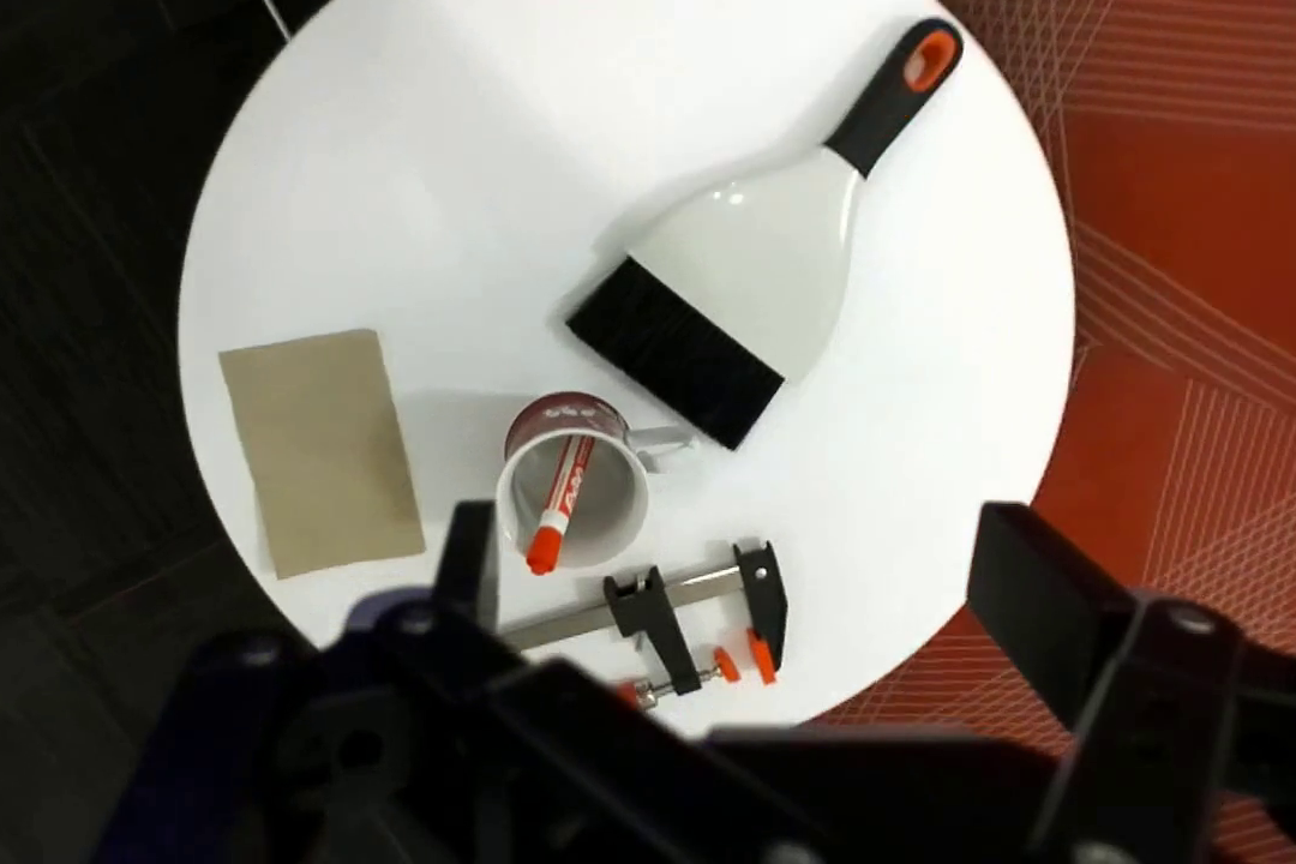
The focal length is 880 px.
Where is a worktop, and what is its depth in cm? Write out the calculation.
Location: (331, 240)
Opposite edges: (179, 367), (1069, 367)
Size in pixels = 1069 - 179 = 890 px
True size ≈ 60.7 cm
Distance from the camera = focal length * true size / size in pixels = 880 * 60.7 / 890 = 60.0 cm
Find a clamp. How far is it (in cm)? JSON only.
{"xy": [661, 624], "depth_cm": 63.7}
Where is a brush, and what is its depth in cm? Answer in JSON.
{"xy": [677, 348], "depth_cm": 58.1}
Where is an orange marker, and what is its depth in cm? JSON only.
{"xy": [563, 505], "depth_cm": 53.4}
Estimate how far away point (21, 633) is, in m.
1.383
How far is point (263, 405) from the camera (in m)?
0.585
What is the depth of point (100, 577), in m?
1.361
